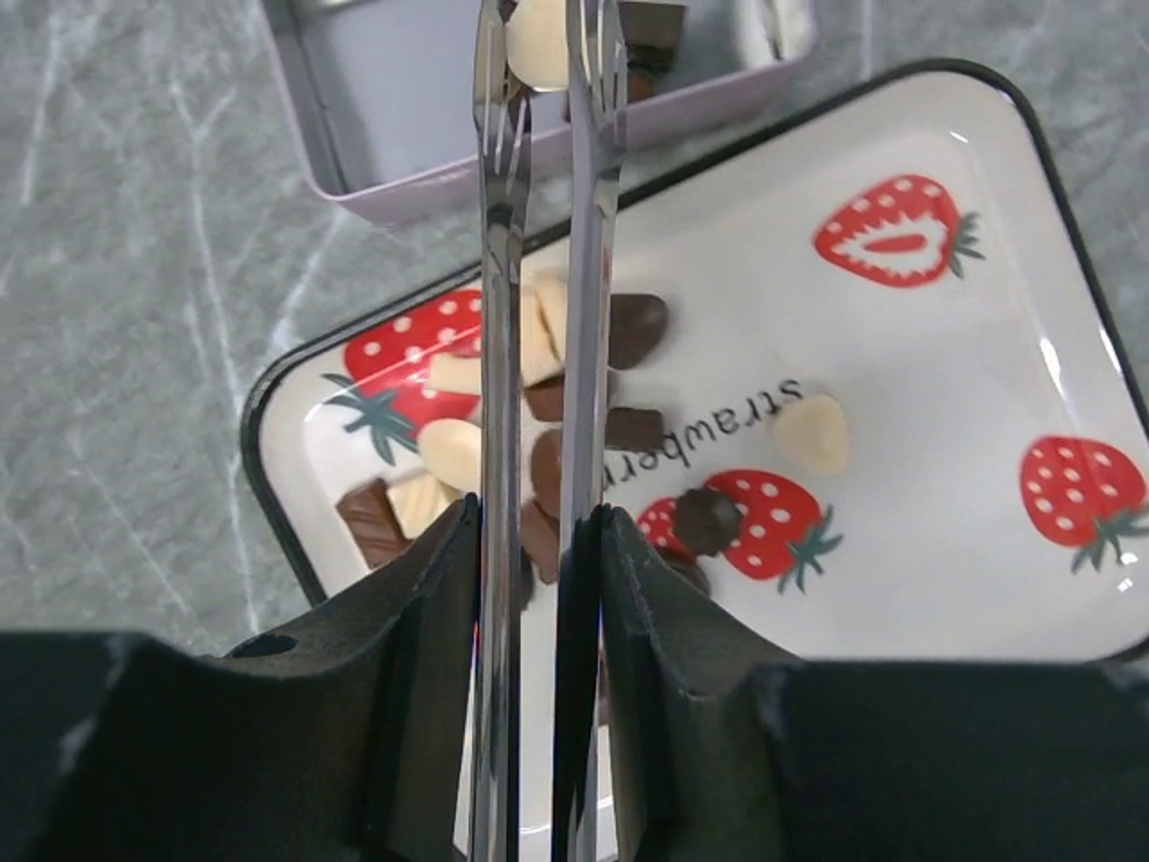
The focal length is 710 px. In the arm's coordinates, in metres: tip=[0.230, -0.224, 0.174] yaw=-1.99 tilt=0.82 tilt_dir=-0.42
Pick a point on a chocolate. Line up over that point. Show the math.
Chocolate: pixel (708, 519)
Going straight down, the gripper lands at: (562, 457)
Gap right in the image ≈ 0.060 m
Gap up in the image ≈ -0.026 m
Image right, in the arm's axes = (cos(yaw), sin(yaw)) = (cos(-1.99), sin(-1.99)) = (-0.407, -0.913)
Image up, in the arm's axes = (-sin(yaw), cos(yaw)) = (0.913, -0.407)
Move = gap right × image right + gap up × image up = 0.060 × (-0.407, -0.913) + (-0.026) × (0.913, -0.407) = (-0.048, -0.044) m
New position = tip + move = (0.230, -0.224) + (-0.048, -0.044) = (0.182, -0.268) m
Length of the move = √((-0.048)² + (-0.044)²) = 0.065 m
Already lined up (within 0.02 m)? 0.065 ≥ 0.02, so no
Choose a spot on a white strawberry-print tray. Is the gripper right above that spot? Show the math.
White strawberry-print tray: pixel (880, 255)
Going straight down, the gripper lands at: (562, 457)
Gap right in the image ≈ 0.133 m
Gap up in the image ≈ 0.085 m
Image right, in the arm's axes = (cos(yaw), sin(yaw)) = (cos(-1.99), sin(-1.99)) = (-0.407, -0.913)
Image up, in the arm's axes = (-sin(yaw), cos(yaw)) = (0.913, -0.407)
Move = gap right × image right + gap up × image up = 0.133 × (-0.407, -0.913) + 0.085 × (0.913, -0.407) = (0.023, -0.156) m
New position = tip + move = (0.230, -0.224) + (0.023, -0.156) = (0.253, -0.380) m
Length of the move = √(0.023² + (-0.156)²) = 0.158 m
Lined up (within 0.02 m)? 0.158 ≥ 0.02, so no
